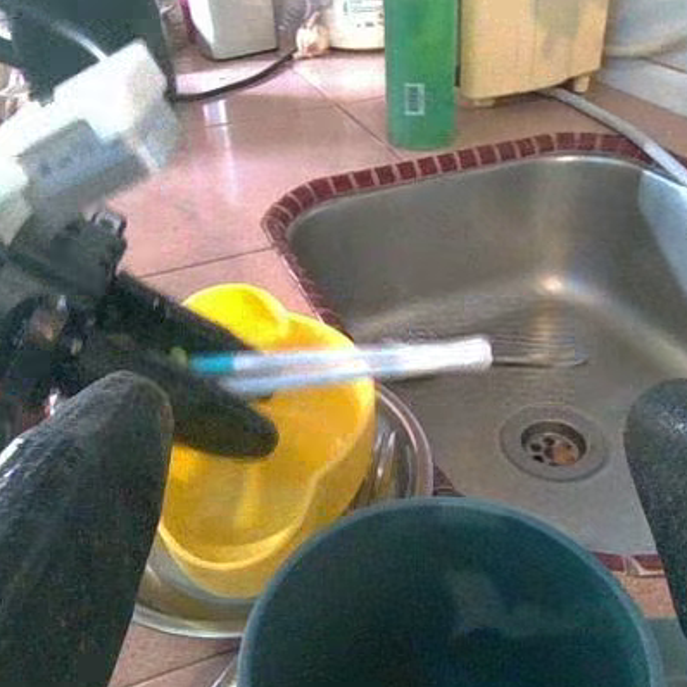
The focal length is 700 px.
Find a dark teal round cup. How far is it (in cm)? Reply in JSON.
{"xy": [441, 646], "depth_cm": 19.7}
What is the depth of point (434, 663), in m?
0.200
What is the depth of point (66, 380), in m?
0.206
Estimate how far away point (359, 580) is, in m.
0.177
